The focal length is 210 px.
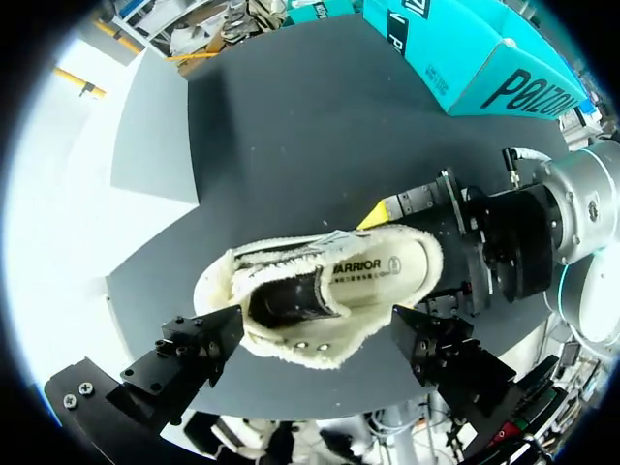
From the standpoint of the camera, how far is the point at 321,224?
22.1 cm

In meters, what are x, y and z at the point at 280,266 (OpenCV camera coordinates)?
(-0.025, 0.020, 0.143)

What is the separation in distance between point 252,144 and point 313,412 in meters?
0.39

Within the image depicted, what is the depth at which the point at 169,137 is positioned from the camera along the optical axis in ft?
0.64

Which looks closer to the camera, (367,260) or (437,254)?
(437,254)

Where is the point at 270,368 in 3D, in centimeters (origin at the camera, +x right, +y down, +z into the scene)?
(-6.0, 17.5, 23.1)

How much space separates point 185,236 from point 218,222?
0.06 meters

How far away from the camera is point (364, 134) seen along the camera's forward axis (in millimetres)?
213

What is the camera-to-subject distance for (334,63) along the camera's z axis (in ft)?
0.71

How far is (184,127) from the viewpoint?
0.773ft

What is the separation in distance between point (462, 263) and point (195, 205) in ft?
1.13

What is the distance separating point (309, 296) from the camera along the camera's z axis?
0.15 metres

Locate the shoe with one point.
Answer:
[320,292]

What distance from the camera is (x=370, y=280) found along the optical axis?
0.634 feet

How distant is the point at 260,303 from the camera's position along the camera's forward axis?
16.6 centimetres

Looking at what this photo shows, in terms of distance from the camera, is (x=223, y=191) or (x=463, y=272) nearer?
(x=463, y=272)

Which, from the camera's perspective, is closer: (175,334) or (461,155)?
(175,334)

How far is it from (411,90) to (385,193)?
16.2 cm
